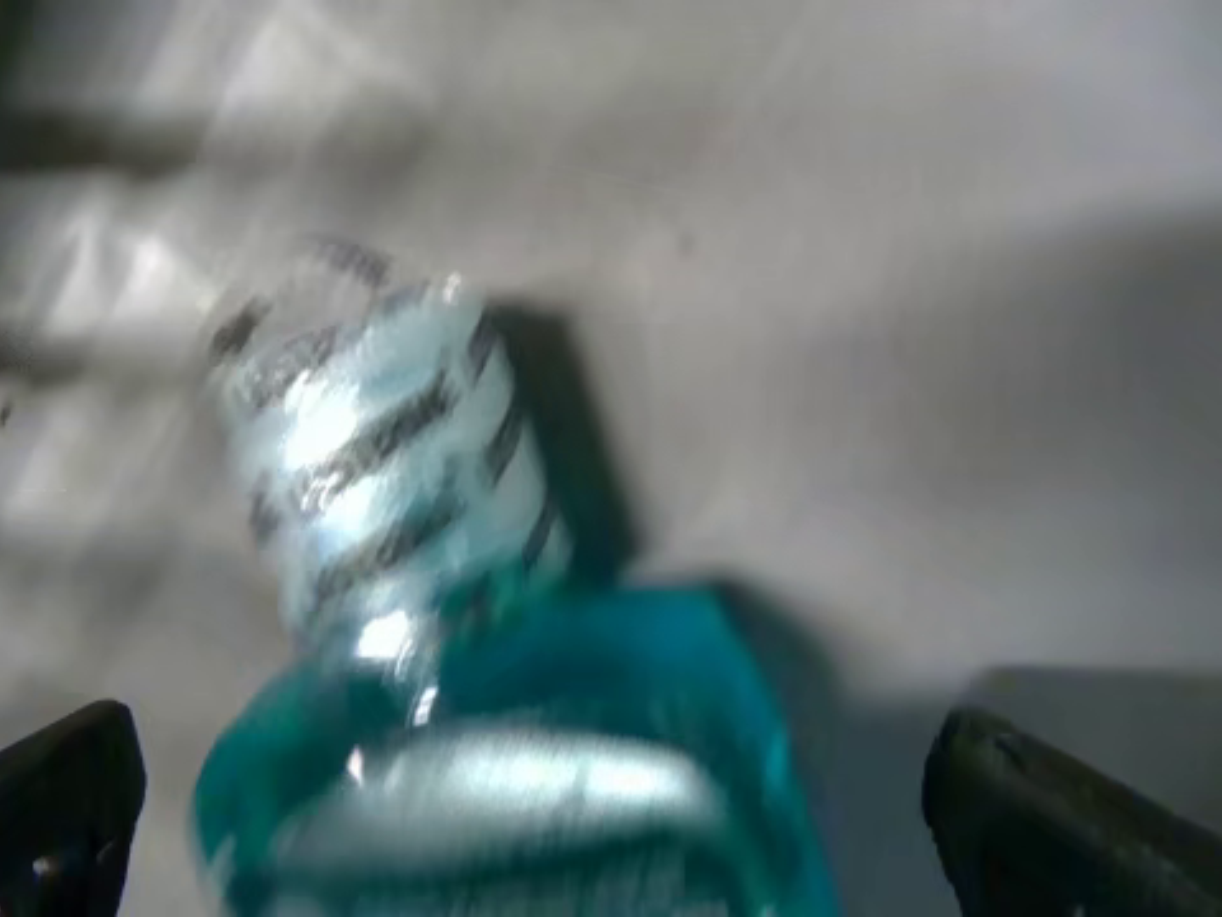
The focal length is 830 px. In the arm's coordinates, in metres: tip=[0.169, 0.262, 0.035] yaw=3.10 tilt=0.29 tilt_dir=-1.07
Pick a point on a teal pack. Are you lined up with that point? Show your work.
Teal pack: at (688, 762)
Going straight down, the gripper lands at: (519, 752)
Offset right in the image ≈ 0.019 m
Offset up in the image ≈ 0.008 m
Image right, in the arm's axes = (cos(yaw), sin(yaw)) = (cos(3.10), sin(3.10)) = (-0.999, 0.042)
Image up, in the arm's axes = (-sin(yaw), cos(yaw)) = (-0.042, -0.999)
Move = offset right · image right + offset up · image up = 0.019 · (-0.999, 0.042) + 0.008 · (-0.042, -0.999) = (-0.019, -0.007) m
Target = tip + move = (0.169, 0.262) + (-0.019, -0.007) = (0.150, 0.255) m
Length of the move = √((-0.019)² + (-0.007)²) = 0.02025 m
Lined up (within 0.02 m)? 0.02025 ≥ 0.02, so no
